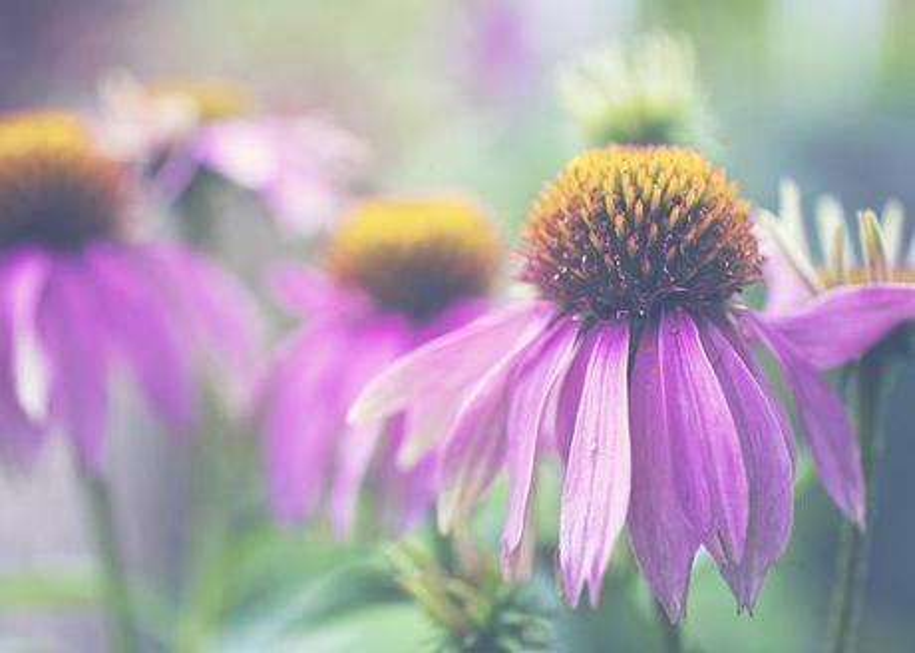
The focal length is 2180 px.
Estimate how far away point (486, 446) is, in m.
0.319
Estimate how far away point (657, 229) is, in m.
0.312
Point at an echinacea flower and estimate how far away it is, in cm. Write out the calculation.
Pixel: (629, 385)
Edge pixels: (538, 202), (744, 604)
Span in pixels = √((744 − 538)² + (604 − 202)²) = 452 px
Actual span ≈ 6.3 cm
Distance = focal length × actual span ÷ span in pixels = 2180 × 6.3 ÷ 452 = 30.4 cm
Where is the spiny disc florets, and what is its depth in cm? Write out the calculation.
Pixel: (639, 233)
Edge pixels: (526, 235), (752, 233)
Span in pixels = √((752 − 526)² + (235 − 233)²) = 226 px
Actual span ≈ 3.3 cm
Distance = focal length × actual span ÷ span in pixels = 2180 × 3.3 ÷ 226 = 31.8 cm
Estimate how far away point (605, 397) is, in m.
0.291
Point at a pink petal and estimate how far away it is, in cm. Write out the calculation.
Pixel: (657, 486)
Edge pixels: (647, 325), (671, 620)
Span in pixels = √((671 − 647)² + (620 − 325)²) = 296 px
Actual span ≈ 3.8 cm
Distance = focal length × actual span ÷ span in pixels = 2180 × 3.8 ÷ 296 = 28.0 cm
